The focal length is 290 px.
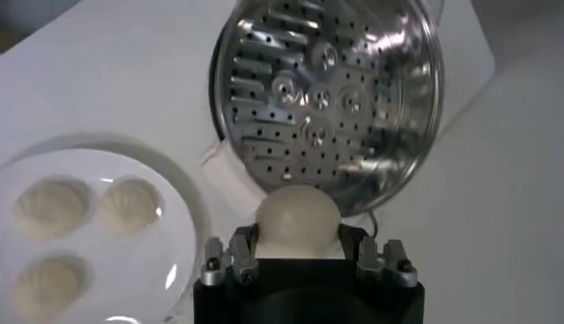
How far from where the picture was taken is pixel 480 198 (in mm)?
739

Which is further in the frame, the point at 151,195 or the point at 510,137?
the point at 510,137

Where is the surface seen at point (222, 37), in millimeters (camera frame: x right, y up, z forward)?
(-71, 145, 329)

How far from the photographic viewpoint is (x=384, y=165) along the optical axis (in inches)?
15.91

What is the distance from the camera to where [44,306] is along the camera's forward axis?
43.4 centimetres

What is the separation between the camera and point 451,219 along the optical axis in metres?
0.712

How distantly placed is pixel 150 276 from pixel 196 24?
0.417 m

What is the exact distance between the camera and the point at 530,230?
0.828 metres

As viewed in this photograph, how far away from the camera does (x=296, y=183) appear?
0.403m

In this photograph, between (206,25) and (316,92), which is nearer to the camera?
(316,92)

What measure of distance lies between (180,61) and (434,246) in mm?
684

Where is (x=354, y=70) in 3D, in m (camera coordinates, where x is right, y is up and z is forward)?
(0.097, 0.133, 0.408)

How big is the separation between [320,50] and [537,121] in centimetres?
70.7

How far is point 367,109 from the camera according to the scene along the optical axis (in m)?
0.422

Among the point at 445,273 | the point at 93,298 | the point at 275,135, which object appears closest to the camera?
the point at 275,135

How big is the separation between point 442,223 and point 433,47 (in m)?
0.481

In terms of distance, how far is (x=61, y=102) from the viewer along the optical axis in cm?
41.3

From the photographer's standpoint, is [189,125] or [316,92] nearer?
[316,92]

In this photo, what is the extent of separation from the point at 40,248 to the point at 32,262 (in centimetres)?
2.2

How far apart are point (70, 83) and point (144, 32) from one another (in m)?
0.130

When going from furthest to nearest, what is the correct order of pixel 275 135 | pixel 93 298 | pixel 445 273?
pixel 445 273
pixel 93 298
pixel 275 135

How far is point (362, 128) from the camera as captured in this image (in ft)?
1.378

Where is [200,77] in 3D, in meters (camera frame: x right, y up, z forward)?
(-0.139, 0.145, 0.476)
